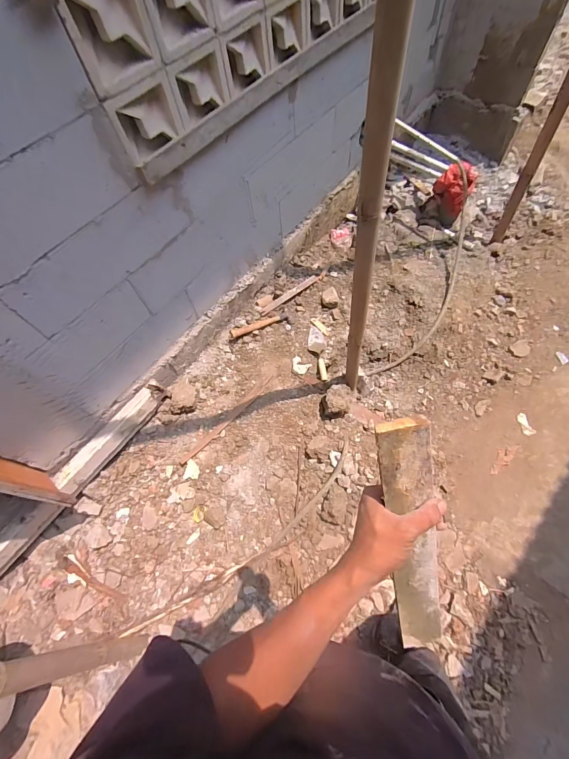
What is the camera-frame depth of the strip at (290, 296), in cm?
179.2
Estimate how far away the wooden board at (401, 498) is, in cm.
41.8
